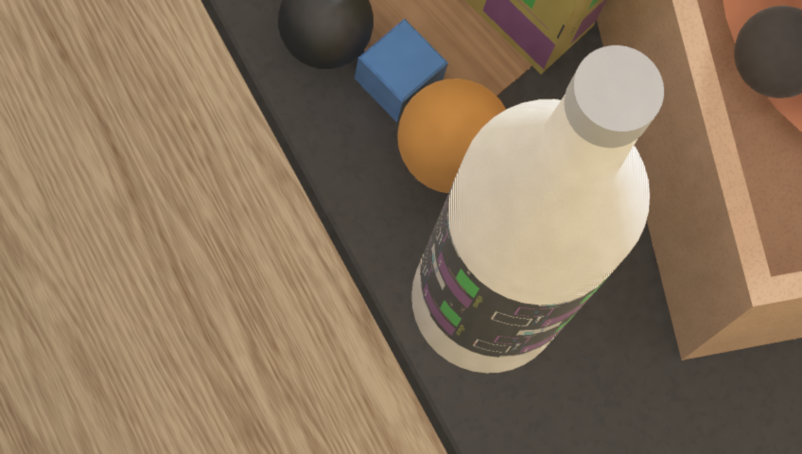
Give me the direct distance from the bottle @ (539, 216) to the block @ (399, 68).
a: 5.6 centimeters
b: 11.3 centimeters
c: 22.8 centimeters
c
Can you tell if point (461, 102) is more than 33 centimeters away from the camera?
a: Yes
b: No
a
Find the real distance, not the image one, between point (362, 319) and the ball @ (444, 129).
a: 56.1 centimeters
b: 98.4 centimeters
b
